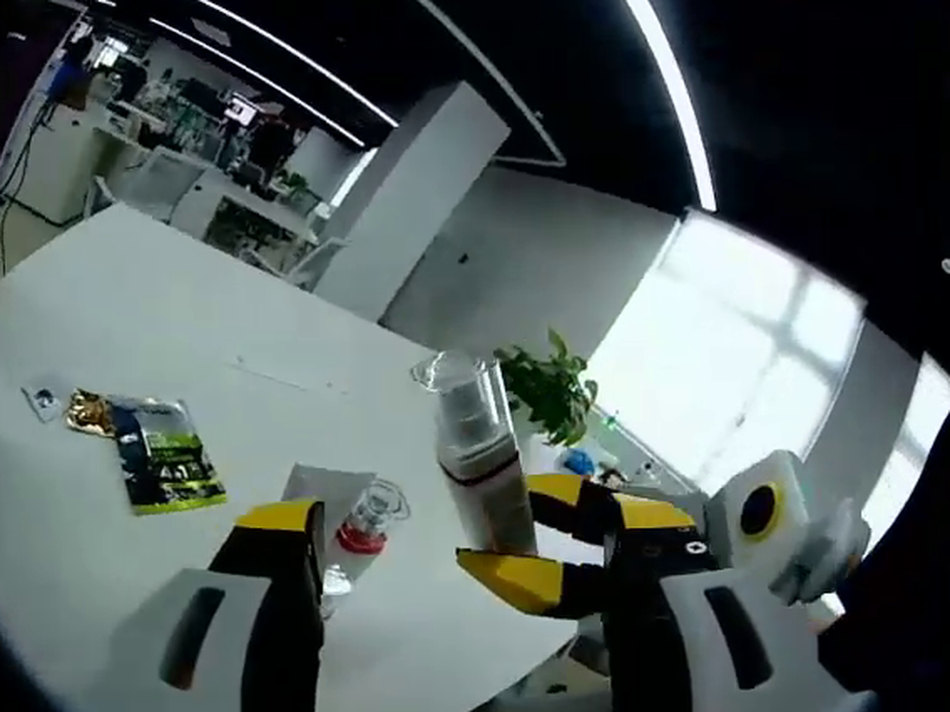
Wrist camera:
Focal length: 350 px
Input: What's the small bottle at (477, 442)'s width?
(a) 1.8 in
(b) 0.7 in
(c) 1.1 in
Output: c
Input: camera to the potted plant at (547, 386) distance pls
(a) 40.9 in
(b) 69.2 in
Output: a
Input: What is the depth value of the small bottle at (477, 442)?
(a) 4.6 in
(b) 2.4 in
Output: a
